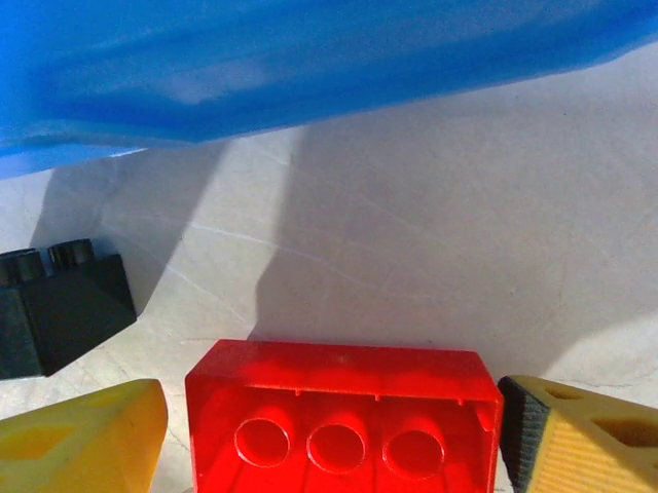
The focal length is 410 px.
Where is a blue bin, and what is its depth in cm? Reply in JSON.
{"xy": [181, 46], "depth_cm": 4.3}
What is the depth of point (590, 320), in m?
0.09
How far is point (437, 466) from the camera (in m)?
0.08
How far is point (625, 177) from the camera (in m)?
0.09
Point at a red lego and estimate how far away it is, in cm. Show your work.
Position in the image: (309, 418)
Endpoints: (189, 416), (501, 416)
Span in the image = 501 - 189 = 312 px
Real span ≈ 6.4 cm
Depth = focal length · real span / span in the image = 410 · 6.4 / 312 = 8.4 cm
